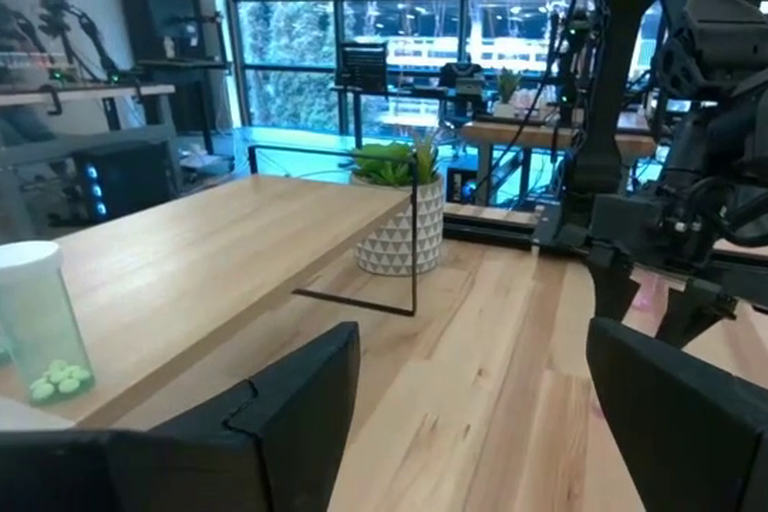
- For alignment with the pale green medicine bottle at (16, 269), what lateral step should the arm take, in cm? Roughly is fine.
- Around 16 centimeters to the left.
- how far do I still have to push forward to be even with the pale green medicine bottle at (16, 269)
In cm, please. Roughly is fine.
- Roughly 6 centimeters ahead of the tips.
